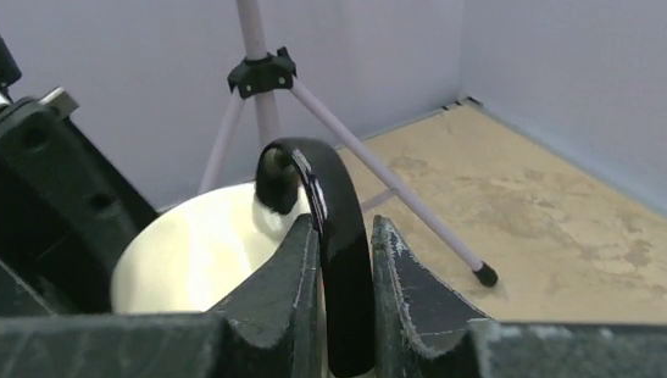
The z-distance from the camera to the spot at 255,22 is 18 in.
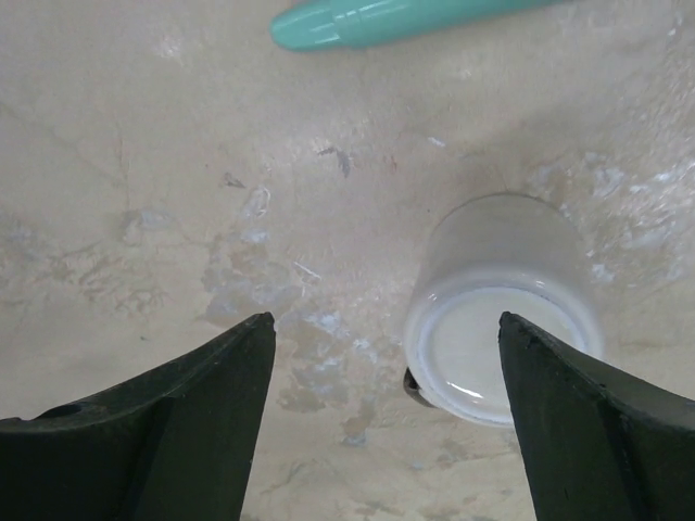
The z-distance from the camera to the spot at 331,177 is 11 in.
